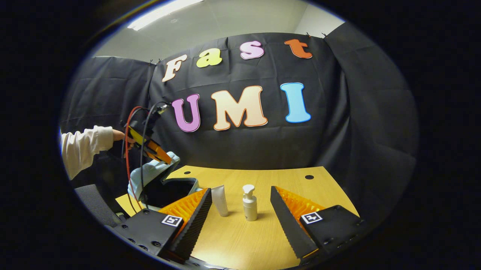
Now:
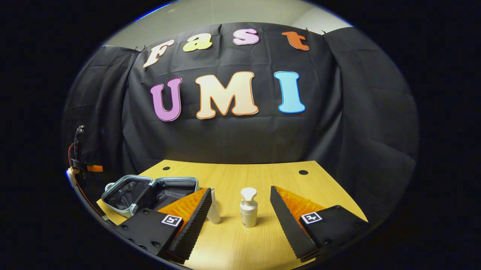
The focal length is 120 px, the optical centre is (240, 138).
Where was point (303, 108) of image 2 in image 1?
[308, 117]
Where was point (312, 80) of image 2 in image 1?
[316, 89]
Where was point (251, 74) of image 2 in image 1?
[260, 88]
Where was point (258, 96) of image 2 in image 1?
[267, 109]
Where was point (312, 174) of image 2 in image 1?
[317, 178]
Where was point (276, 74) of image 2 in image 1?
[282, 86]
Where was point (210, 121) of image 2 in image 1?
[226, 132]
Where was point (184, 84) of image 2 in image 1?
[202, 100]
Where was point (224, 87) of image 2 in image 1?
[237, 101]
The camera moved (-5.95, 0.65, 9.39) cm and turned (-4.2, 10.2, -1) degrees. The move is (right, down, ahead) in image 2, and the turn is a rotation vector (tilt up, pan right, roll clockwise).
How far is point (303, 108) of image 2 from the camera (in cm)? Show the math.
In image 1: (308, 117)
Lens distortion: too large to triangulate
Depth ≈ 63.7 cm
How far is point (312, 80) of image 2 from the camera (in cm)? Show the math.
In image 1: (316, 89)
Lens distortion: too large to triangulate
Depth ≈ 59.9 cm
